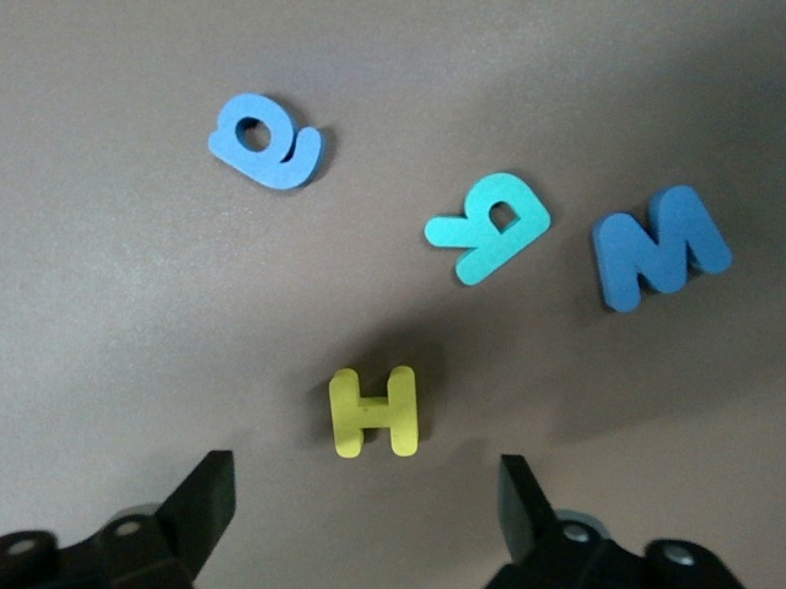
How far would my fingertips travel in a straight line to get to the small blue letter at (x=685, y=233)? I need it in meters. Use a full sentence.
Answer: The gap from the gripper tips to the small blue letter at (x=685, y=233) is around 0.129 metres.
